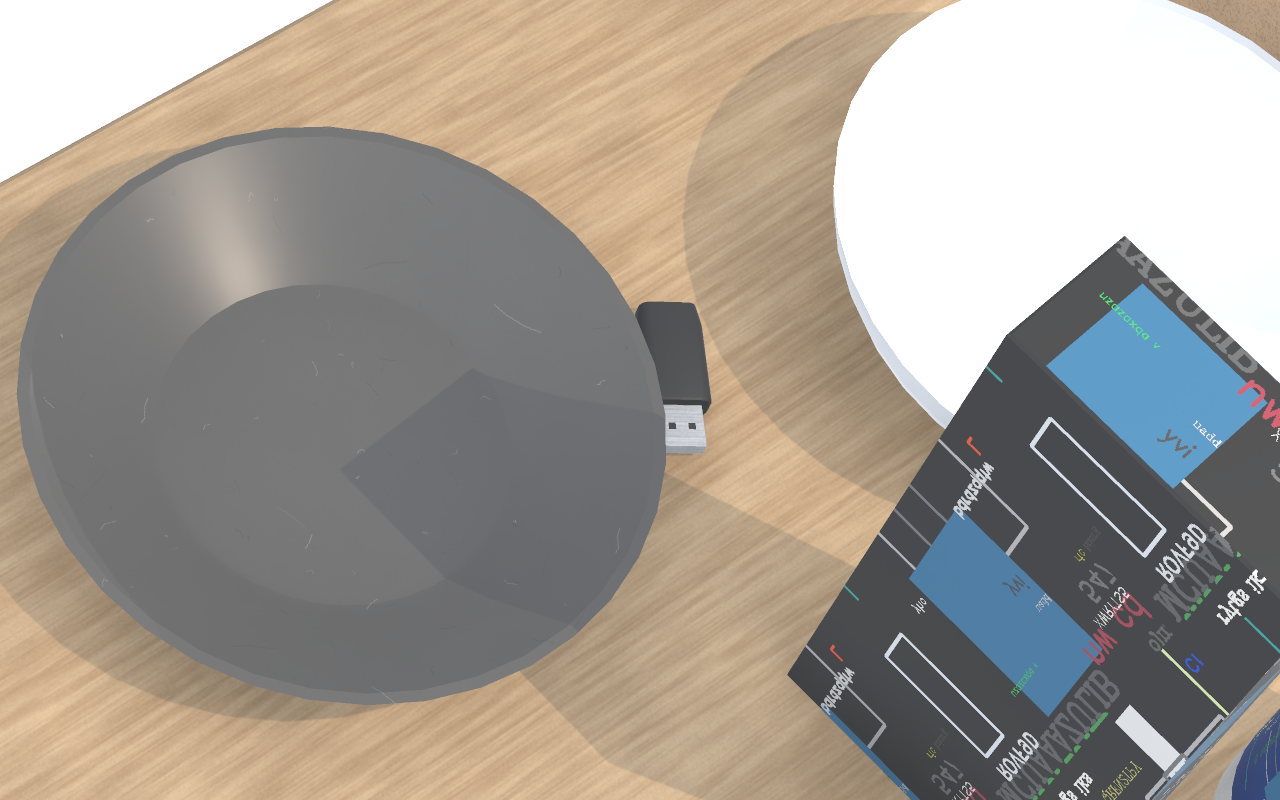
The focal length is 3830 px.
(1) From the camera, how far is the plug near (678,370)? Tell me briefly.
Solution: The camera is 98.6cm from the plug near (678,370).
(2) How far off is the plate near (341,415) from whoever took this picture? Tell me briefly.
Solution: Close to 96.4cm.
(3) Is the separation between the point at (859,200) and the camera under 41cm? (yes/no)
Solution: no
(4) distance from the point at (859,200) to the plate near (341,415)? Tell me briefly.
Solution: 15.1cm or so.
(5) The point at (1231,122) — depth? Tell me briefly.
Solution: Estimated at 104.7cm.
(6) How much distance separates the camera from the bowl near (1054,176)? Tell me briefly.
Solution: Maybe 105.2cm.
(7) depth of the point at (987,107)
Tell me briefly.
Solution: Looks like 104.2cm.
